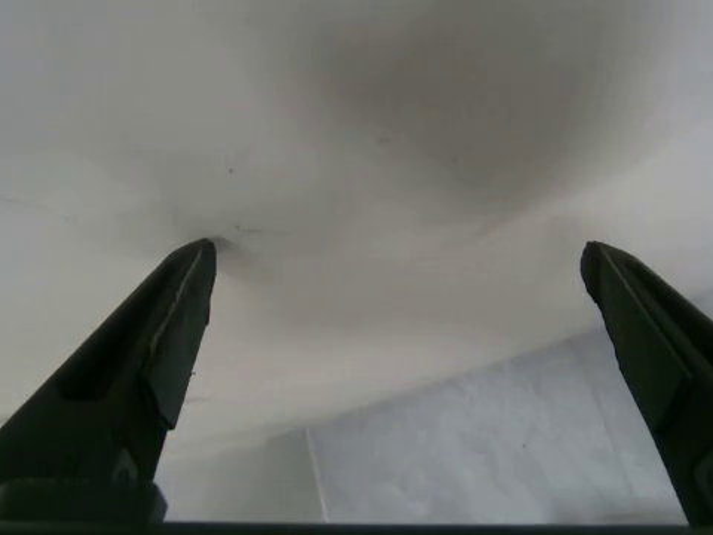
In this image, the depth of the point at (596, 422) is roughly 25.4 inches.
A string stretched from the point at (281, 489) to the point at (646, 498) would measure 22.2 inches.
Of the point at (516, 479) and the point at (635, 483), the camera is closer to the point at (635, 483).
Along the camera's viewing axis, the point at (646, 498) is 23.5 inches out.
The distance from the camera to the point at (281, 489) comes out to 33.4 inches.
